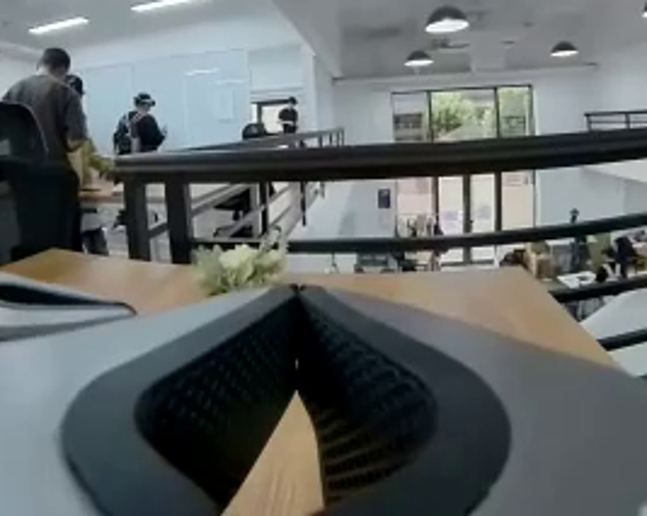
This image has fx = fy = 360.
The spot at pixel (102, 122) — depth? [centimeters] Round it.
516 cm from the camera.
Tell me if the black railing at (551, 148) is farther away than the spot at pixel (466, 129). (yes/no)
no
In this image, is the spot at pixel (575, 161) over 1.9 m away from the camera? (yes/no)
no
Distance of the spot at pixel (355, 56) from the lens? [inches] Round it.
It's about 244 in away.
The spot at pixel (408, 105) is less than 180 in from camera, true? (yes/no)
no
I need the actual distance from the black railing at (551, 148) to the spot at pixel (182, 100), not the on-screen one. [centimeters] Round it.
roughly 546 cm
